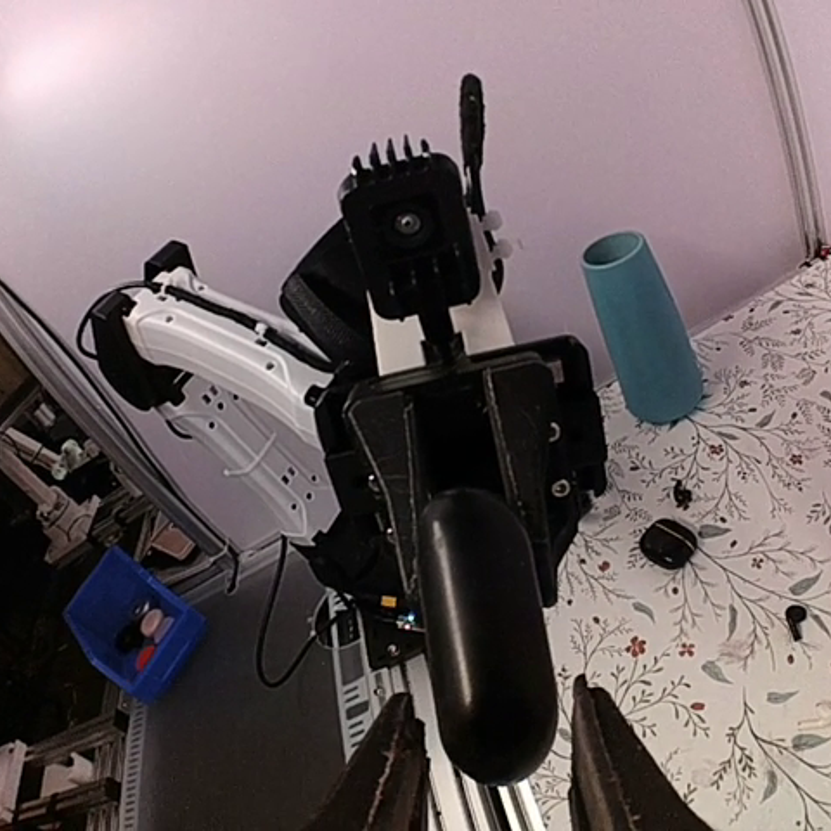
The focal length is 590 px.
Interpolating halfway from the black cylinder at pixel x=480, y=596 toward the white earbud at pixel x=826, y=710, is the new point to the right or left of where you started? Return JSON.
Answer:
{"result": "right"}
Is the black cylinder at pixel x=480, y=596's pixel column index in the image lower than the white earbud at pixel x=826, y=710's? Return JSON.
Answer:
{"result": "yes"}
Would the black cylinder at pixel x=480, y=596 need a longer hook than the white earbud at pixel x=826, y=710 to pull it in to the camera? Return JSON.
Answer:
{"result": "no"}
